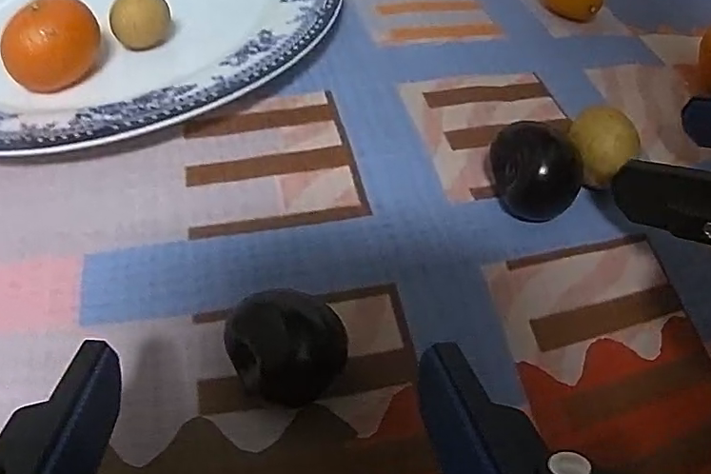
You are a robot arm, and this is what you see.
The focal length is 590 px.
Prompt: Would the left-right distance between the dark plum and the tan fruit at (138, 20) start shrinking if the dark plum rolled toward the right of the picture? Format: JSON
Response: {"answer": "no"}

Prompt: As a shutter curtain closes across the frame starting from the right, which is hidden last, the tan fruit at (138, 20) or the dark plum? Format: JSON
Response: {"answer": "the tan fruit"}

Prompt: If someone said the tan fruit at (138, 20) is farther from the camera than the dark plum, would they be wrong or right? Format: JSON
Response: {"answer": "right"}

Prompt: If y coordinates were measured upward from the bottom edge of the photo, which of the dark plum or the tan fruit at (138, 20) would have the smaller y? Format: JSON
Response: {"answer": "the dark plum"}

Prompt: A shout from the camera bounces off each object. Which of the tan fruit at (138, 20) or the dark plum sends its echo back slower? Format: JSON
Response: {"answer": "the tan fruit"}

